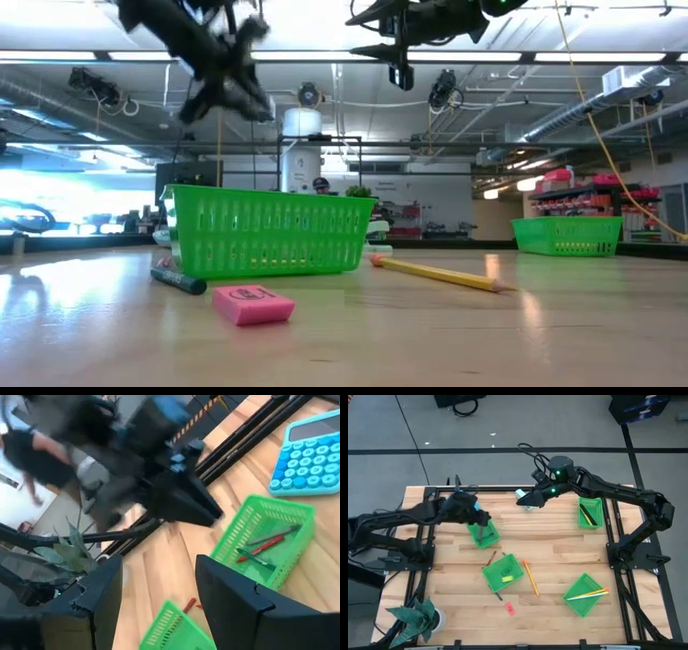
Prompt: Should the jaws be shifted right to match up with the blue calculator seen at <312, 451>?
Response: Yes.

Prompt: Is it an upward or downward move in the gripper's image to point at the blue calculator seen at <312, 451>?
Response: Up.

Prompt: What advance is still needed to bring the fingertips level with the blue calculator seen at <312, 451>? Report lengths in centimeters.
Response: 30.7 cm.

